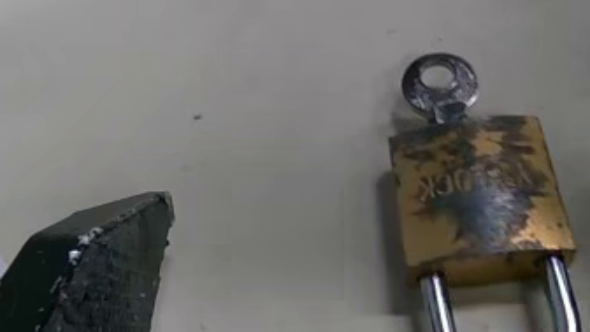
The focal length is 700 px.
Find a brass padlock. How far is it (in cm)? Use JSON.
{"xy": [482, 213], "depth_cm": 9.1}
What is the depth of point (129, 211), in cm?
9.0
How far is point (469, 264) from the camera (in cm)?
9.0
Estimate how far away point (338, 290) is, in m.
0.098
